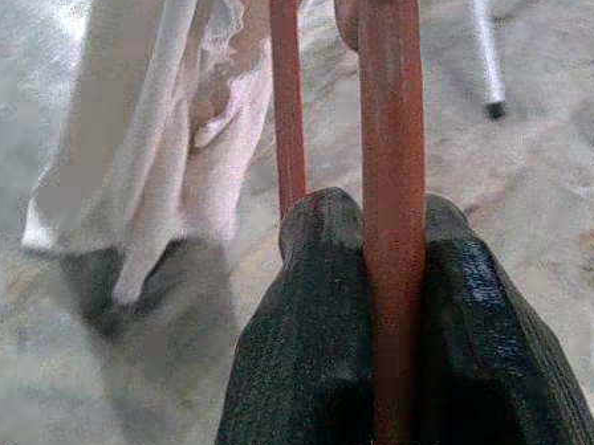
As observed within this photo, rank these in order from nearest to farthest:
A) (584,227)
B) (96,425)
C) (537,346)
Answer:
(537,346) → (96,425) → (584,227)

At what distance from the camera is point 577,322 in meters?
0.819

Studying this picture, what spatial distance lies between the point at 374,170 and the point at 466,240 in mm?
16

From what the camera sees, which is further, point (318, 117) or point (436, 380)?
point (318, 117)

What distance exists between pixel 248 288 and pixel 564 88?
2.164ft

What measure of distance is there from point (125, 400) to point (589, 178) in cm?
79.1

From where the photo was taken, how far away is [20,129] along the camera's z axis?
69.3 centimetres

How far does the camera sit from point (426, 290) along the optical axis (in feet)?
0.230

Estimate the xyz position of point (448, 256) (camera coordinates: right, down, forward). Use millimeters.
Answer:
(20, 4, 70)

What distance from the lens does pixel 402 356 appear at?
2.71 inches

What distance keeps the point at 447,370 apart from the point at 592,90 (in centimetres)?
104.8

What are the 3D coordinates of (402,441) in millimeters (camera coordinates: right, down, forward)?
(14, 29, 72)

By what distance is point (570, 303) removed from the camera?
82.3 cm

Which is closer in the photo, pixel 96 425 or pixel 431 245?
pixel 431 245

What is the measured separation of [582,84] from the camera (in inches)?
36.67

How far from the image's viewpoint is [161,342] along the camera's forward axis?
2.227 feet

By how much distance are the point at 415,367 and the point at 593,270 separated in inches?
35.80

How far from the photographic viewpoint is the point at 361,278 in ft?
0.226

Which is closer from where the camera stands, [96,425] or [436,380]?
[436,380]

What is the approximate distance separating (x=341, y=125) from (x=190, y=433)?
0.465 meters

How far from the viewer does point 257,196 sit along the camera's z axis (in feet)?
2.448

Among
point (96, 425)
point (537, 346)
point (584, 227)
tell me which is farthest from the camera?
point (584, 227)

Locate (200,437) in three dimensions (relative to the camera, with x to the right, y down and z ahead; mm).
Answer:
(-115, 259, 669)
